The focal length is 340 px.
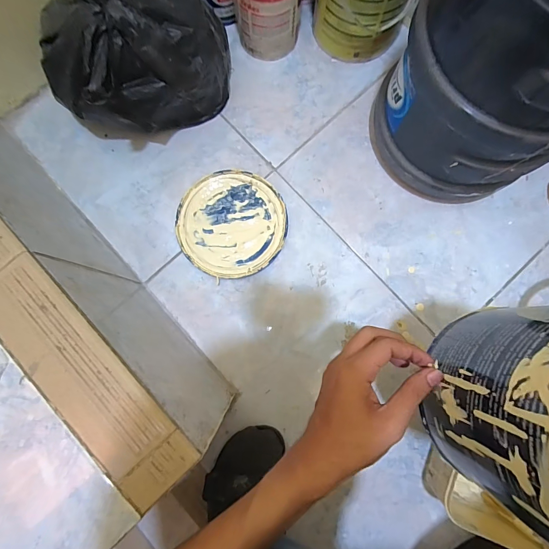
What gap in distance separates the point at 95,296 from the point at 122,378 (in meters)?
0.110

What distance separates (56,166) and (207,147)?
25.7 centimetres

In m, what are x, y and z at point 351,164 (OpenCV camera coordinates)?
(0.132, -0.187, 0.574)

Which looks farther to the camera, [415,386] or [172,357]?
[172,357]

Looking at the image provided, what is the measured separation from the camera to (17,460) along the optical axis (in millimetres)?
263

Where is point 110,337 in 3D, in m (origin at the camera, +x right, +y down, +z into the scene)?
(-0.145, 0.056, 0.297)

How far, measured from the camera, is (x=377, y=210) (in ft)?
1.841

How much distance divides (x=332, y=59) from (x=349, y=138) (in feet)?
0.491

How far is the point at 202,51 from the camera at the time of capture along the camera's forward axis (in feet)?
1.529

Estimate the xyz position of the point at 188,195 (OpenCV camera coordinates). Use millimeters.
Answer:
(-142, -131, 553)

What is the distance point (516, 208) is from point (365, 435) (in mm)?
503

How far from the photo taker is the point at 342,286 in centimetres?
54.4

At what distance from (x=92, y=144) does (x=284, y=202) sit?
0.341 m

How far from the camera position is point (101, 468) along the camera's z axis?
264 mm

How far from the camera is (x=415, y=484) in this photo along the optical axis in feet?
1.653

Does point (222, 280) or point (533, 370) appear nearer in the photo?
point (533, 370)

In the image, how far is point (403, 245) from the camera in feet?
1.816

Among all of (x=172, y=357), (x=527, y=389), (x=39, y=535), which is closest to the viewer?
(x=527, y=389)

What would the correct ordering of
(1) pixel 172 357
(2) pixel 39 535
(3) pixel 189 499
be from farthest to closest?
(3) pixel 189 499 → (1) pixel 172 357 → (2) pixel 39 535

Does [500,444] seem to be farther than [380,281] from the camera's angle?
No

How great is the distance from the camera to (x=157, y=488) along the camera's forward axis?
0.862ft

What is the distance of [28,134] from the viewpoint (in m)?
0.575

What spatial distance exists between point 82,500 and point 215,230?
15.28 inches
